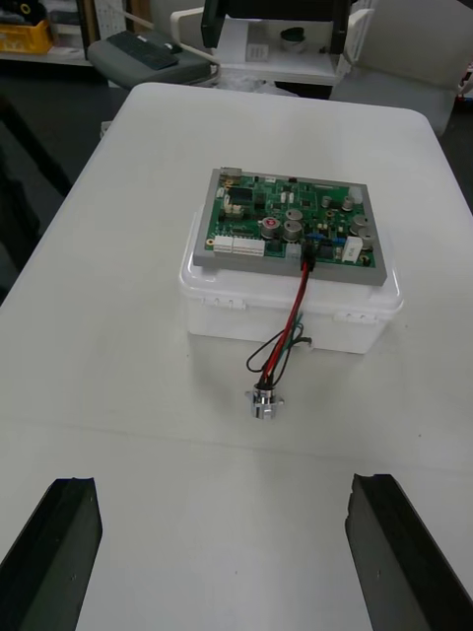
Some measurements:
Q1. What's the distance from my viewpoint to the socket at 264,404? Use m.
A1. About 0.381 metres.

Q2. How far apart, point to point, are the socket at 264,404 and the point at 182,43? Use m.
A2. Around 1.674 metres, point to point.

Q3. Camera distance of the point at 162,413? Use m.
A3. That's 0.428 metres.

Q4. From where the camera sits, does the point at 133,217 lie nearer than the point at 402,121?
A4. Yes

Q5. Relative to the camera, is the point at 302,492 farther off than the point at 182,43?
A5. No

